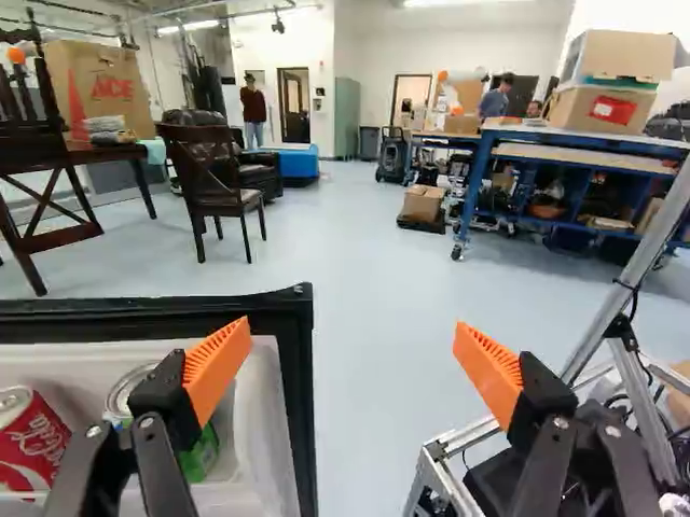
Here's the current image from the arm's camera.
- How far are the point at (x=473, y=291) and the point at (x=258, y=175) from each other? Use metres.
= 2.562
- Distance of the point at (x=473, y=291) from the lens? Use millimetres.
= 1733
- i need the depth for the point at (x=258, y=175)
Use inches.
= 115.3
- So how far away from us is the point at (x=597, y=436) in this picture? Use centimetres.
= 10.0
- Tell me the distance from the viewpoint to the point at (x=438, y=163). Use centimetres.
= 450.9
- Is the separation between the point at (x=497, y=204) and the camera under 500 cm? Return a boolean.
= True
